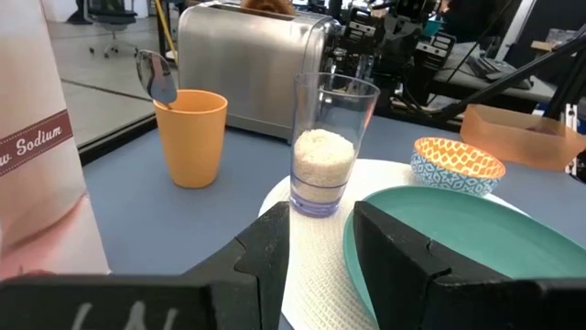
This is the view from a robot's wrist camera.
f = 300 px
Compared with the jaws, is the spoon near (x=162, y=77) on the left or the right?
It's left for the spoon near (x=162, y=77).
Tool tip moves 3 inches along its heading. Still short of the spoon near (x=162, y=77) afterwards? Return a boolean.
True
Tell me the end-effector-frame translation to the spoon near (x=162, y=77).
You'd move 5.4 inches to the left, 1.6 inches up and 7.7 inches forward.
